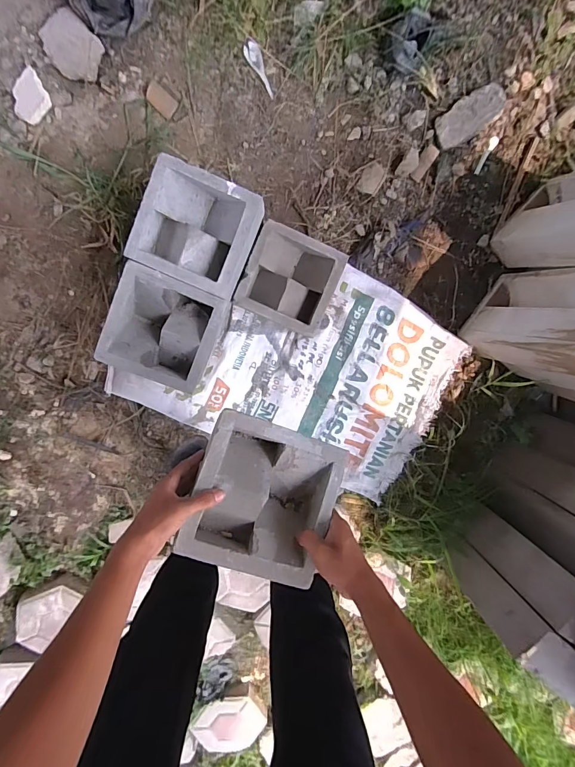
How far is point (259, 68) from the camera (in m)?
0.843
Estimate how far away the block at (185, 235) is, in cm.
74.8
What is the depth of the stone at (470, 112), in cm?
85.9
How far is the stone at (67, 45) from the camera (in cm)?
79.9
